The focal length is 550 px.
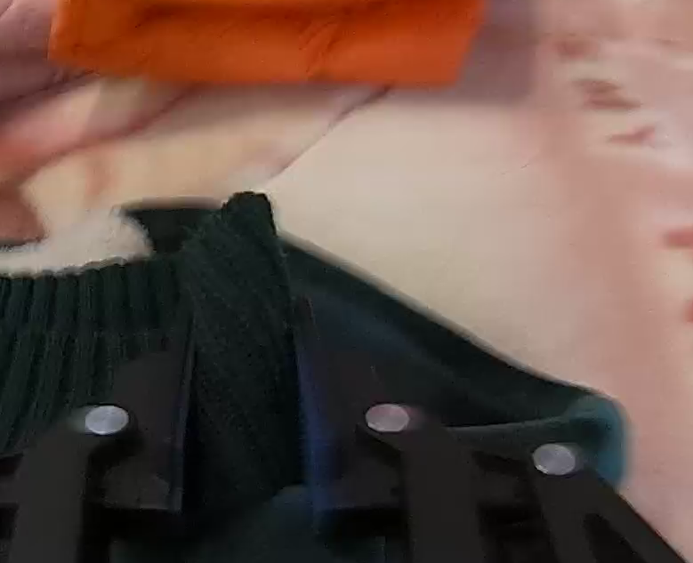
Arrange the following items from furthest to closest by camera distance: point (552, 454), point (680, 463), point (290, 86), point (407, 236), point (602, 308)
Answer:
point (290, 86) → point (407, 236) → point (602, 308) → point (680, 463) → point (552, 454)

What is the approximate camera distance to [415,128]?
0.23 meters

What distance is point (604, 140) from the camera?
0.693 ft

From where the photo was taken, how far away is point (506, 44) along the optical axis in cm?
26.4

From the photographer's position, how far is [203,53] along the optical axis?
224mm

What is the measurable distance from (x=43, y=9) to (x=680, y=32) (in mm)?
397

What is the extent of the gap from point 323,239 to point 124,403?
4.81 inches

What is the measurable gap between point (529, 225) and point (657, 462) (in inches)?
3.72

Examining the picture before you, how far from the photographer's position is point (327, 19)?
213 millimetres

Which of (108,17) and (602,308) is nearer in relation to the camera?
(602,308)

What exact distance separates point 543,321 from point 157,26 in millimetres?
199

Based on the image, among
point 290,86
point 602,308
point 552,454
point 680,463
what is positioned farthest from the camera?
point 290,86

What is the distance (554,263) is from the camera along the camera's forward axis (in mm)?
179

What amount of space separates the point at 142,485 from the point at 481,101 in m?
0.21

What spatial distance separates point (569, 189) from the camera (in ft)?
0.65

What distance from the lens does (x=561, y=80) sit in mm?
243

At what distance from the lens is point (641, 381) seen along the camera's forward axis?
15.2 cm

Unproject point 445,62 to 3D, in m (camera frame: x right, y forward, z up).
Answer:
(0.046, 0.224, 0.093)

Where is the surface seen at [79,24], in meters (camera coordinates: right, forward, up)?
(-0.119, 0.206, 0.114)

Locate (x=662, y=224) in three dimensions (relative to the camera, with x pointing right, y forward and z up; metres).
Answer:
(0.119, 0.180, 0.015)

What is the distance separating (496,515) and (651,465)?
0.319 ft

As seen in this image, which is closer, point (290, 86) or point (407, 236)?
point (407, 236)

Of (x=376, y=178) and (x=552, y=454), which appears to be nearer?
(x=552, y=454)
